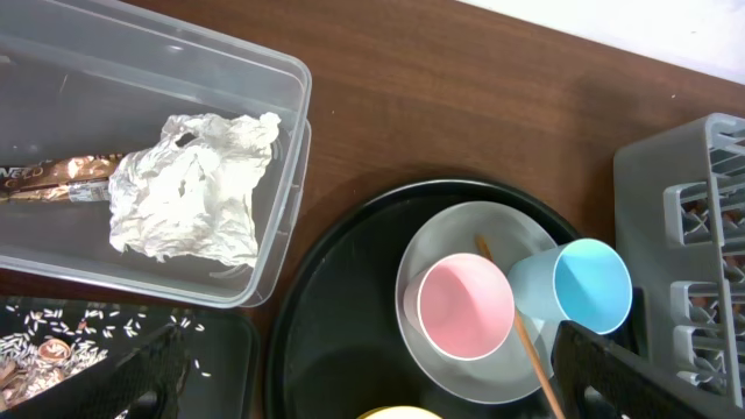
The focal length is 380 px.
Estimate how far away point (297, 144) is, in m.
0.296
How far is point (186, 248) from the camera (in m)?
0.291
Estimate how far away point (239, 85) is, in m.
0.332
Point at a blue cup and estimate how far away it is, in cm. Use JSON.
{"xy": [570, 283], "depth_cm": 34.5}
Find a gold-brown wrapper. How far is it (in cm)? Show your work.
Pixel: (71, 179)
Opposite edges: (60, 160), (63, 201)
Apparent span = sqrt((63 - 60)**2 + (201 - 160)**2) = 41 px
Real span ~ 3.2 cm
Distance = focal length * real span / apparent span = 380 * 3.2 / 41 = 29.7 cm
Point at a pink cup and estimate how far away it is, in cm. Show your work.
Pixel: (459, 303)
Opposite edges: (427, 269), (502, 344)
Apparent span = sqrt((502 - 427)**2 + (344 - 269)**2) = 106 px
Real span ~ 7.7 cm
Distance = focal length * real span / apparent span = 380 * 7.7 / 106 = 27.6 cm
